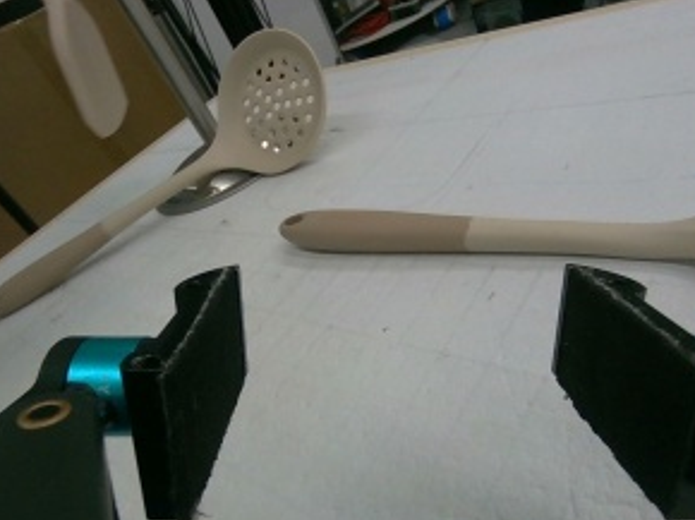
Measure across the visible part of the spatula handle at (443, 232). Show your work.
Physical size ≈ 18.3 cm
Edges: (281, 229), (681, 238)
Size in pixels = √((681 - 281)² + (238 - 229)²) = 400 px
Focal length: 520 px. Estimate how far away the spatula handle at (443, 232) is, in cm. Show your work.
Distance from the camera = focal length × physical size / size in pixels = 520 × 18.3 / 400 = 23.8 cm
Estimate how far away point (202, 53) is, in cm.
147.2
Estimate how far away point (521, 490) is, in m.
0.143
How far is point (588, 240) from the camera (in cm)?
19.2
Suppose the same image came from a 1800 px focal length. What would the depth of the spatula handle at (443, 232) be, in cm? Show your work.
Distance from the camera = focal length × physical size / size in pixels = 1800 × 18.3 / 400 = 82.3 cm
